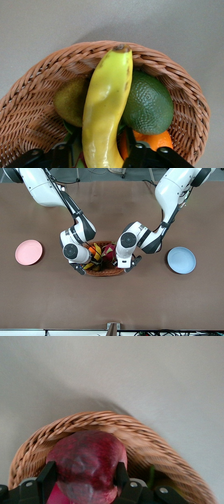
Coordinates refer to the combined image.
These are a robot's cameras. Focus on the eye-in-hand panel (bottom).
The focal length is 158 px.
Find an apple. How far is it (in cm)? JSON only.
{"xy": [86, 472], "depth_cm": 12.5}
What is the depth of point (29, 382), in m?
0.244
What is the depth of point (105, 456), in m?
0.133
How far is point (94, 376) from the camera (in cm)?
24.4
